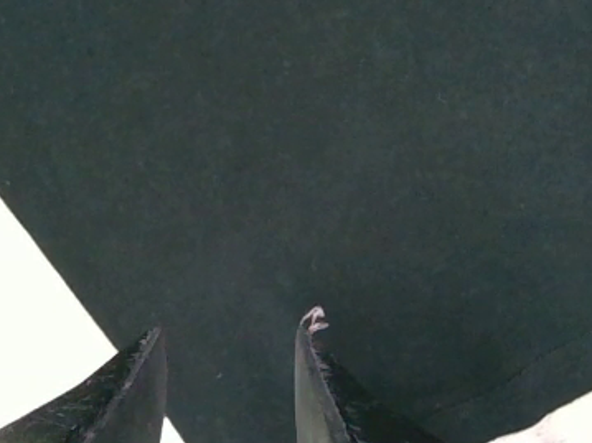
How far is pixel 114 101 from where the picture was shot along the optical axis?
192mm

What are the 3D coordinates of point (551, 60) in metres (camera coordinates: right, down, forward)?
(0.071, -0.045, 0.190)

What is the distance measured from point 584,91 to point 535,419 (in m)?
0.107

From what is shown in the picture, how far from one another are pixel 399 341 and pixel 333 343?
2.1cm

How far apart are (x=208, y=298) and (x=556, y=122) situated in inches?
4.61

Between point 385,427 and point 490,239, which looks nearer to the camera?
point 385,427

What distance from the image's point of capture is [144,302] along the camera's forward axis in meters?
0.209

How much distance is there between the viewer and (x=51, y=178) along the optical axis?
0.648ft

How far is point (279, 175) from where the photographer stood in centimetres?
19.8

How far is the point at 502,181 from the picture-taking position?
19.9 centimetres

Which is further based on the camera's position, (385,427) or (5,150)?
(5,150)

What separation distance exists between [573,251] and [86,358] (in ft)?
0.529

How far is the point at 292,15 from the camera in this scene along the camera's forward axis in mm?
186

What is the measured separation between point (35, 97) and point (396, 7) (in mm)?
108

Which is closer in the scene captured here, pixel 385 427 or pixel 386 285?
pixel 385 427

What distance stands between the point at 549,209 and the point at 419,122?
4.8cm

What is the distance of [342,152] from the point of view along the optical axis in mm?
196

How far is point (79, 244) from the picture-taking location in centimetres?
20.3

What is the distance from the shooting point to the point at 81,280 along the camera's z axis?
0.206 m

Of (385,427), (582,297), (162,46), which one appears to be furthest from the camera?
(582,297)

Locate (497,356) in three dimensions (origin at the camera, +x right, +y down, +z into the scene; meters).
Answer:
(0.065, 0.044, 0.214)

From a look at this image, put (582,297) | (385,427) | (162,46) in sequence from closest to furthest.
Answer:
1. (385,427)
2. (162,46)
3. (582,297)

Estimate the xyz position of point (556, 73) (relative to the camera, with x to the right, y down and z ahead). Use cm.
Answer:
(7.3, -4.2, 19.1)
